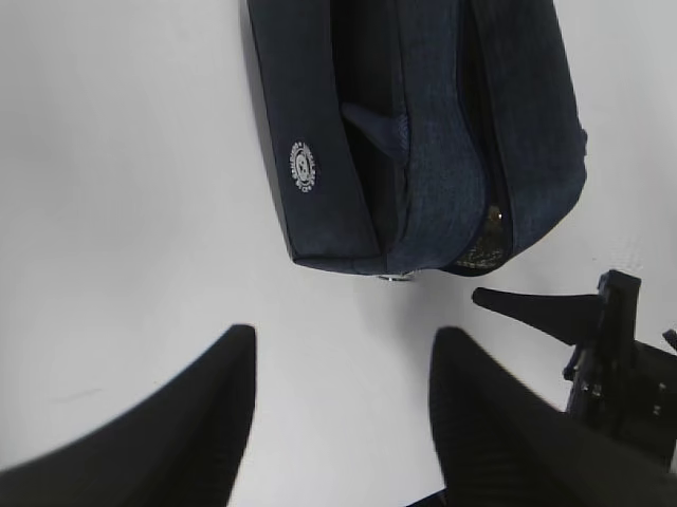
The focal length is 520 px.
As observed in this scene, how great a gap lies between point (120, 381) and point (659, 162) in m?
0.56

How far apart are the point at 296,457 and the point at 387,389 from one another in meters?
0.09

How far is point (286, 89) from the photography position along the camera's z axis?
1.057ft

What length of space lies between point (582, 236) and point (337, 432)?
0.980 ft

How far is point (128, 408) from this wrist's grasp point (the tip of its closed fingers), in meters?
0.30

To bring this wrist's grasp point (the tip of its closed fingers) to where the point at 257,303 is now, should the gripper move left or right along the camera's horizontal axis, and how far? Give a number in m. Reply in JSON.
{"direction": "left", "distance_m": 0.065}

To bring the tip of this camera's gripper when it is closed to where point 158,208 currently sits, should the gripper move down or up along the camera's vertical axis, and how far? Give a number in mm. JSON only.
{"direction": "up", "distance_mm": 53}

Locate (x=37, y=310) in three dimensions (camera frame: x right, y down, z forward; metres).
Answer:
(-0.202, 0.049, 0.353)

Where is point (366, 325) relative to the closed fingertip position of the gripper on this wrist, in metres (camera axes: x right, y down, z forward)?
(0.021, 0.043, 0.311)

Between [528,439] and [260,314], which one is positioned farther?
[260,314]

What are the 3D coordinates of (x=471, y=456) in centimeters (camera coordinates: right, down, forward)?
(2.3, 3.9, 9.2)

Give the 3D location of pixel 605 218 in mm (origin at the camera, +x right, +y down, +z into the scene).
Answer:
(265, -18, 520)

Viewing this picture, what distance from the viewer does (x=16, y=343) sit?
0.35 metres

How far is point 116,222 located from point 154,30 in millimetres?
154

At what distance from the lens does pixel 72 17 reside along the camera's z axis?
38.6 cm

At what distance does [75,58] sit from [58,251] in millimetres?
142

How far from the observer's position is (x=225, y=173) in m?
0.41

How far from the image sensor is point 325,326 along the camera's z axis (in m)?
0.42

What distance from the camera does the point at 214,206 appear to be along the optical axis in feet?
1.32

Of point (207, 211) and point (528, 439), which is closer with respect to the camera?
point (528, 439)

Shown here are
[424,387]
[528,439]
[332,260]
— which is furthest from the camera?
[424,387]

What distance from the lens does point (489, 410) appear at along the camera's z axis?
8.4cm

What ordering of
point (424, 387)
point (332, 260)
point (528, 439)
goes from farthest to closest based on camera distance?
point (424, 387)
point (332, 260)
point (528, 439)

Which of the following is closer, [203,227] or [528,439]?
[528,439]

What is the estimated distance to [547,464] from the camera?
2.60 inches

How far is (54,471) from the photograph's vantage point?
0.06m

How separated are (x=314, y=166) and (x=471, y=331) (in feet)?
0.79
